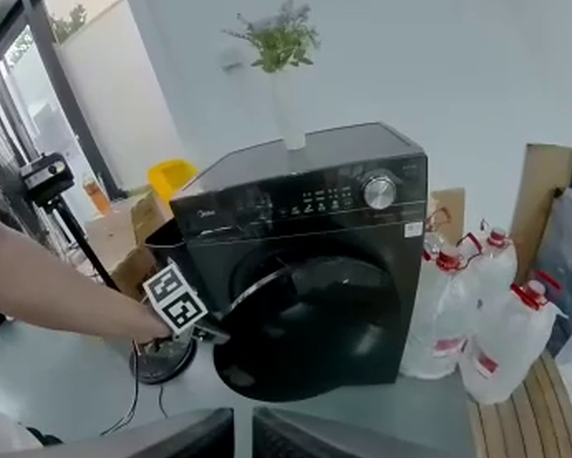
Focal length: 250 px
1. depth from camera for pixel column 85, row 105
I'd say 1429 millimetres.
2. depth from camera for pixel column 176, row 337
I'd say 355 millimetres.
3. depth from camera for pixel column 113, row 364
I'd say 1118 millimetres.
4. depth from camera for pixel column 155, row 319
I'd say 345 millimetres.
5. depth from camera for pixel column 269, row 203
I'd say 546 millimetres.
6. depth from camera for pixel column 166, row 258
I'd say 1244 millimetres.
